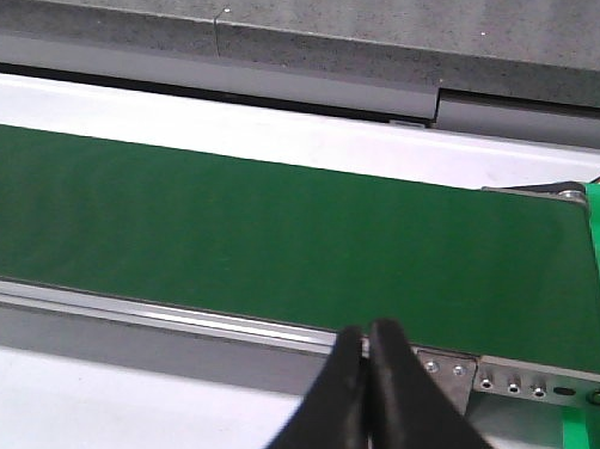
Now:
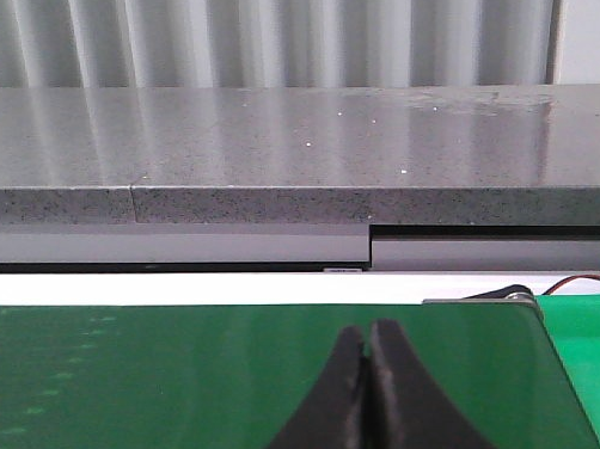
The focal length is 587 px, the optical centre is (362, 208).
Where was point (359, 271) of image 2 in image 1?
[422, 127]
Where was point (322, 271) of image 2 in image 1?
[387, 123]
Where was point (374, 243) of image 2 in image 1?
[442, 103]
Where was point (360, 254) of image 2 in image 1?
[426, 111]
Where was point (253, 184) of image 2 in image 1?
[332, 32]
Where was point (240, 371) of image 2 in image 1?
[318, 235]
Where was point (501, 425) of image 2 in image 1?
[532, 317]
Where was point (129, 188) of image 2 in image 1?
[213, 21]
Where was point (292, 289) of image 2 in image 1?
[358, 139]
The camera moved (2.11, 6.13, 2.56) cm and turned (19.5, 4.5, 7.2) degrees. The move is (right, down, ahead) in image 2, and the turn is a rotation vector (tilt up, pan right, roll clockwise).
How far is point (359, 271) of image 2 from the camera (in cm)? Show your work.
Same point in image 1: (422, 127)
Lens distortion: small
Corrected for the turn = (422, 127) rotated by (-19.5, -4.5, -7.2) degrees = (378, 324)
Shift in y = 324 - 271 = 53 px
Pixels from centre = 324 - 208 = 116 px
Depth = (focal length * move down - pixels from centre * move ahead) / shift = (587 * 6.13 - 116 * 2.56) / 53 = (3598.31 - 296.96) / 53 = 3301.35 / 53 = 62.3 cm
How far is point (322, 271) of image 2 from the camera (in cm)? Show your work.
Same point in image 1: (387, 123)
Lens distortion: small
Corrected for the turn = (387, 123) rotated by (-19.5, -4.5, -7.2) degrees = (342, 325)
Shift in y = 325 - 271 = 54 px
Pixels from centre = 325 - 208 = 117 px
Depth = (focal length * move down - pixels from centre * move ahead) / shift = (587 * 6.13 - 117 * 2.56) / 54 = (3598.31 - 299.52) / 54 = 3298.79 / 54 = 61.1 cm
